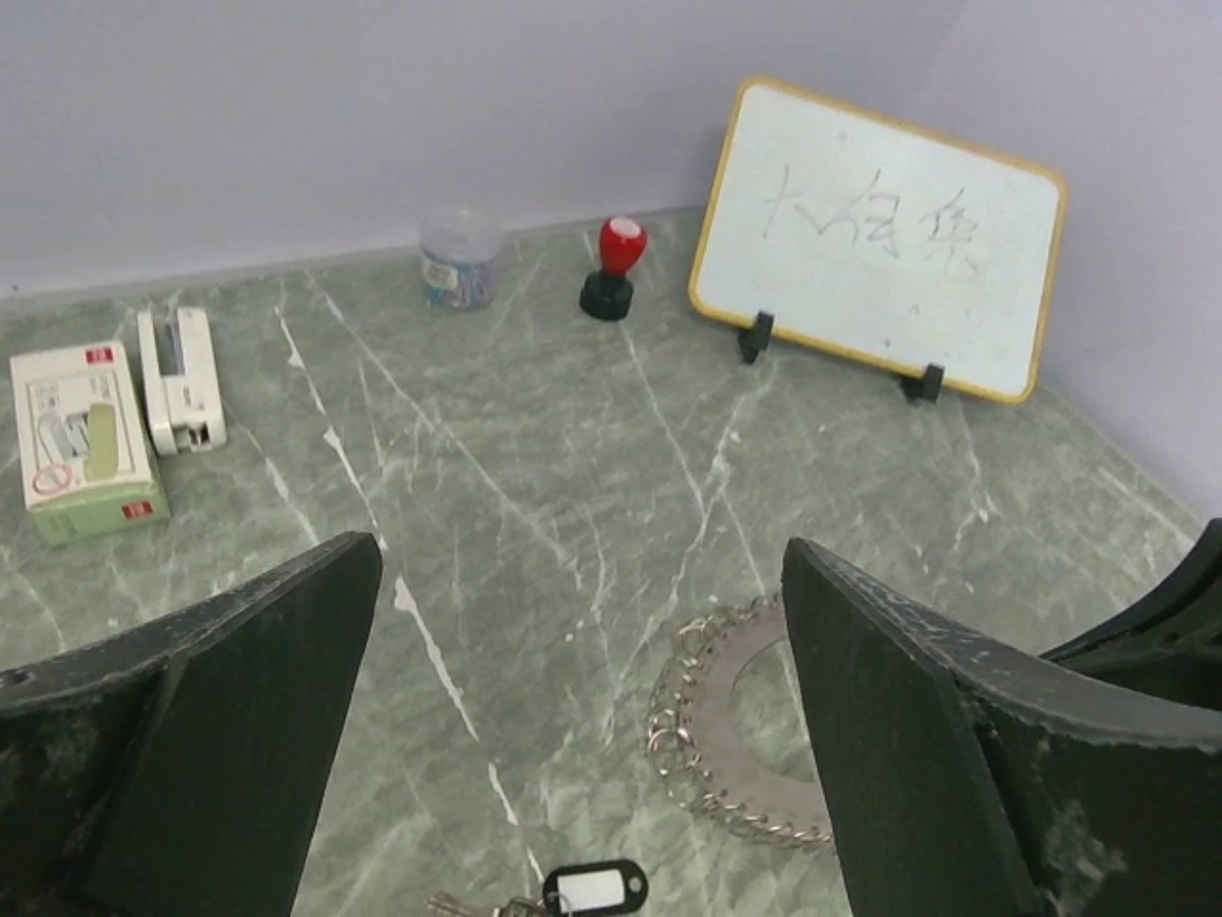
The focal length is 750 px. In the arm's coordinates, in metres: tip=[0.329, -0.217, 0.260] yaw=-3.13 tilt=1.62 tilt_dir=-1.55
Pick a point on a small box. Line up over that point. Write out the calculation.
Small box: at (90, 478)
Where the gripper would land: (484, 880)
Gap right in the picture ≈ -0.217 m
Gap up in the picture ≈ 0.153 m
Picture right, in the arm's axes = (cos(yaw), sin(yaw)) = (cos(-3.13), sin(-3.13)) = (-1.000, -0.012)
Picture up, in the arm's axes = (-sin(yaw), cos(yaw)) = (0.012, -1.000)
Move = gap right × picture right + gap up × picture up = -0.217 × (-1.000, -0.012) + 0.153 × (0.012, -1.000) = (0.219, -0.150) m
Target = tip + move = (0.329, -0.217) + (0.219, -0.150) = (0.548, -0.367) m
Length of the move = √(0.219² + (-0.150)²) = 0.265 m
Lined up before the move (within 0.02 m)? 0.265 ≥ 0.02, so no
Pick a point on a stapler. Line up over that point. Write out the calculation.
Stapler: at (184, 411)
Where the gripper would land: (484, 880)
Gap right in the picture ≈ -0.198 m
Gap up in the picture ≈ 0.212 m
Picture right, in the arm's axes = (cos(yaw), sin(yaw)) = (cos(-3.13), sin(-3.13)) = (-1.000, -0.012)
Picture up, in the arm's axes = (-sin(yaw), cos(yaw)) = (0.012, -1.000)
Move = gap right × picture right + gap up × picture up = -0.198 × (-1.000, -0.012) + 0.212 × (0.012, -1.000) = (0.201, -0.210) m
Target = tip + move = (0.329, -0.217) + (0.201, -0.210) = (0.530, -0.427) m
Length of the move = √(0.201² + (-0.210)²) = 0.291 m
Lined up before the move (within 0.02 m)? 0.291 ≥ 0.02, so no
